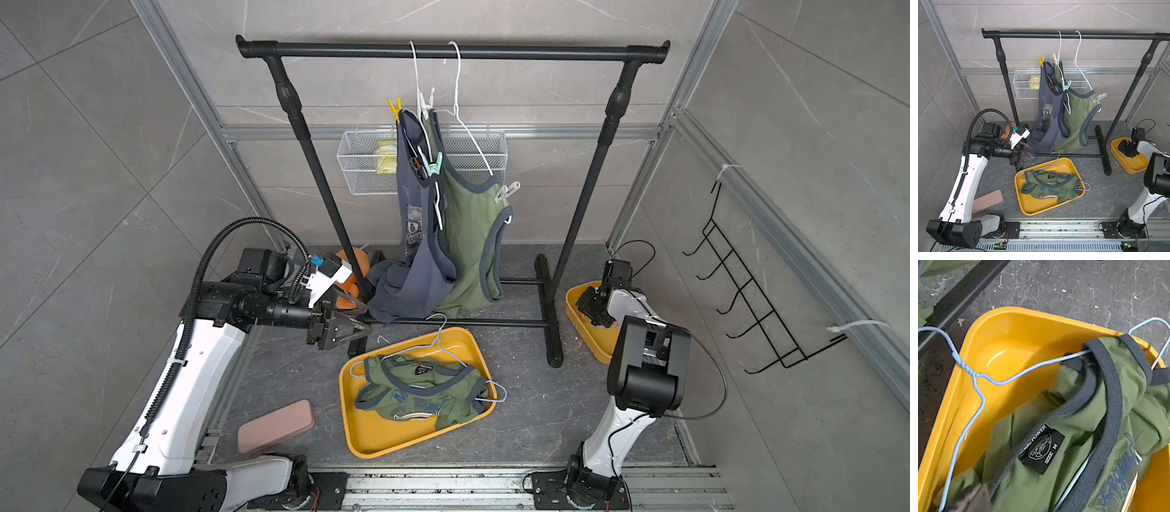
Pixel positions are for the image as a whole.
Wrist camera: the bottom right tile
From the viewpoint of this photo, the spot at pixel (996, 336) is 17 in away.
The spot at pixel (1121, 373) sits 15 in from the camera.
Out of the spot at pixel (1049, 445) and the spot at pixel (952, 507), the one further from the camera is the spot at pixel (1049, 445).
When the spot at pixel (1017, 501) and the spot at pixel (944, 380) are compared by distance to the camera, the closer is the spot at pixel (1017, 501).
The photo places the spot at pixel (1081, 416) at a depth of 14 in.
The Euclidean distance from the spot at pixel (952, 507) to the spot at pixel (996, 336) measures 14 in.
